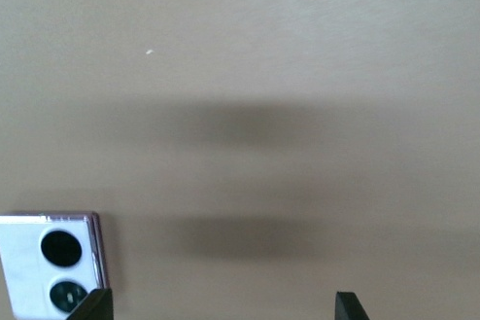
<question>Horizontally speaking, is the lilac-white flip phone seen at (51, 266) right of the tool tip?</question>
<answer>No.</answer>
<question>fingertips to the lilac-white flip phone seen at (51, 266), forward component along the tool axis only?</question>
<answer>10.9 cm.</answer>
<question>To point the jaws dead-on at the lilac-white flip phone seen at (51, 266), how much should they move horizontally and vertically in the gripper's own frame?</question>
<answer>13.6 cm to the left, then 2.8 cm down.</answer>
